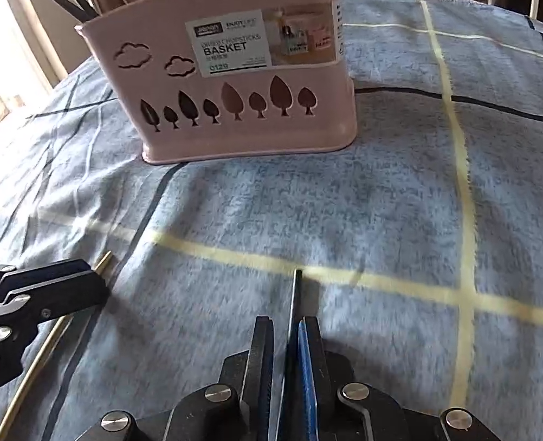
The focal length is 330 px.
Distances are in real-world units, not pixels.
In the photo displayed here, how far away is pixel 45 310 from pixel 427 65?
0.308 metres

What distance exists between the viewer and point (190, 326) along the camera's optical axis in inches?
5.40

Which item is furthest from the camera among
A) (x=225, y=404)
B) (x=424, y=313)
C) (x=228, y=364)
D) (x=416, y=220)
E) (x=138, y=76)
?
(x=138, y=76)

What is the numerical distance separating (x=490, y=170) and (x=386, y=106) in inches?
3.24

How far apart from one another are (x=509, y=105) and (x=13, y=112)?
4161 millimetres

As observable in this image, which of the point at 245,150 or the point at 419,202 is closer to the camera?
the point at 419,202

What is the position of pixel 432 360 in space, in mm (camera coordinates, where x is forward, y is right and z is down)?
(105, 60, 51)

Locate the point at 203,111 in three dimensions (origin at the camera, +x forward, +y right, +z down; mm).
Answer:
(187, -40, -65)

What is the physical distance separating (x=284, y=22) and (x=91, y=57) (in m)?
0.513

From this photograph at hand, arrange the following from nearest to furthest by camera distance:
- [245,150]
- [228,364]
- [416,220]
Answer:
[228,364]
[416,220]
[245,150]

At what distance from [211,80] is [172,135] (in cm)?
5.1

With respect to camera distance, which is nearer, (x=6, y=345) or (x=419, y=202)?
(x=6, y=345)

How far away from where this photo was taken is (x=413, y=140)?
0.589 ft

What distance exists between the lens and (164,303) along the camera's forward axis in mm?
147

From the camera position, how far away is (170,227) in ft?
0.569

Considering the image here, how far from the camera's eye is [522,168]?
0.149 meters

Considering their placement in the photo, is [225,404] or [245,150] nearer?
[225,404]

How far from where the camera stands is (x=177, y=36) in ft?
0.484

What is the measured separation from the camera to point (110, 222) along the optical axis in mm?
189

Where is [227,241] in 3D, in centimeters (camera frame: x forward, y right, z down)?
(16.2, -2.1, 1.0)

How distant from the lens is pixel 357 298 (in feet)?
0.422

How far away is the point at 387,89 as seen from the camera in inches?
8.60

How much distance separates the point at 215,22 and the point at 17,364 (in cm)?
17.5
